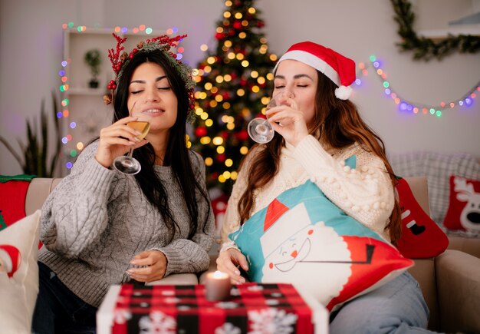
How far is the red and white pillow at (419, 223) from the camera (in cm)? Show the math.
Endpoints: (397, 178), (447, 247)
Actual size ≈ 35.6 cm
Size in pixels = √((447 - 397)² + (247 - 178)²) = 85 px
Focal length ≈ 480 px
Depth = focal length · actual size / size in pixels = 480 · 35.6 / 85 = 201.0 cm
